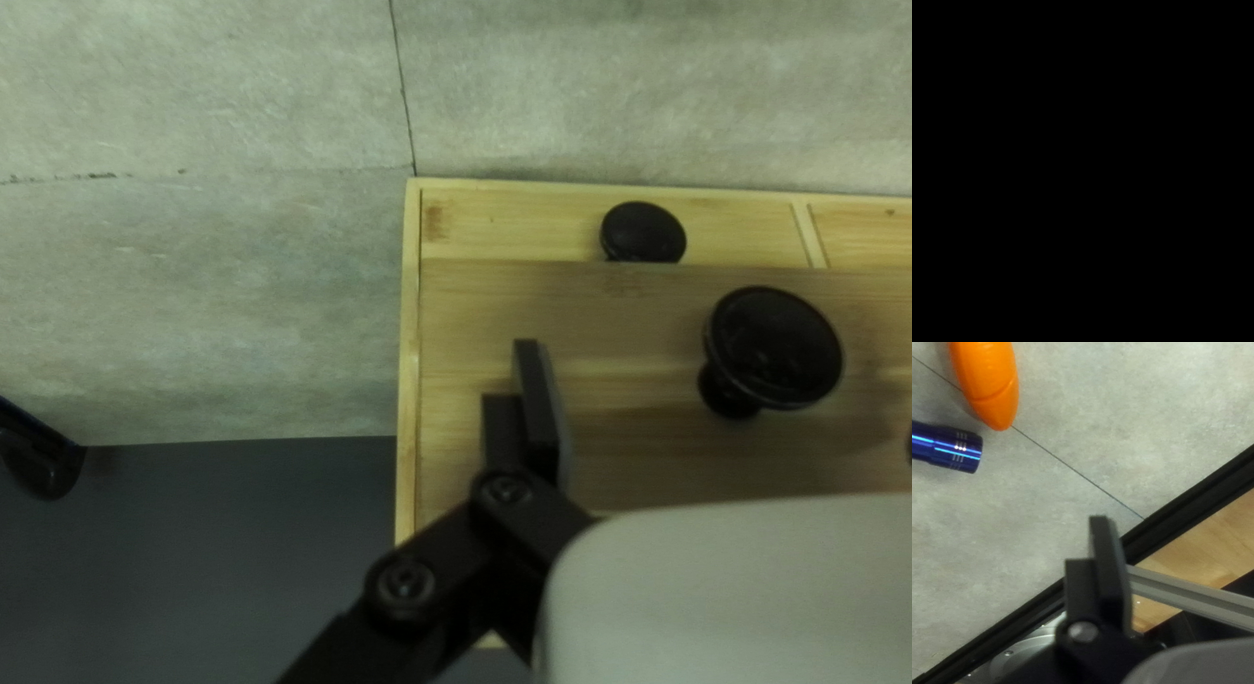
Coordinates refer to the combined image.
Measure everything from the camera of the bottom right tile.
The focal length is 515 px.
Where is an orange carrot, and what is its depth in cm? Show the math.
Position in the image: (986, 369)
Opposite edges: (952, 368), (1014, 353)
Apparent span = √((1014 - 952)² + (368 - 353)²) = 64 px
Real span ≈ 3.4 cm
Distance = focal length × real span / apparent span = 515 × 3.4 / 64 = 27.4 cm
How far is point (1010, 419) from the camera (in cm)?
30.8
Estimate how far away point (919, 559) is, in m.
0.42
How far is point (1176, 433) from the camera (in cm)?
36.2
